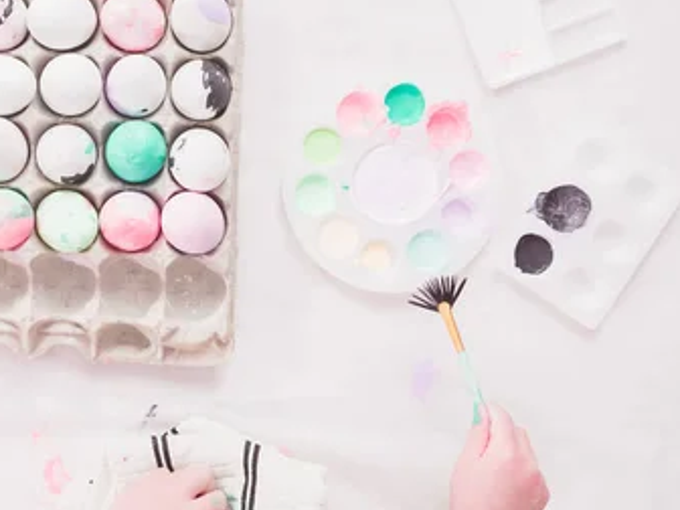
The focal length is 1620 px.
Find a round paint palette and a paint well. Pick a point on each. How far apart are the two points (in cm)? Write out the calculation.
Round paint palette: pixel (391, 189), depth: about 121.5 cm
Paint well: pixel (395, 185), depth: about 121.5 cm
Offset in the image plane: about 0.4 cm
Depth offset = 121.5 - 121.5 = 0.0 cm
Distance = sqrt(offset in the image plane^2 + depth offset^2) = sqrt(0.4^2 + 0.0^2) = 0.4 cm
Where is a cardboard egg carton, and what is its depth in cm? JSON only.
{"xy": [35, 272], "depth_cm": 119.8}
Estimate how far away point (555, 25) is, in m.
1.220
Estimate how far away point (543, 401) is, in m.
1.233
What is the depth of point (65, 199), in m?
1.155
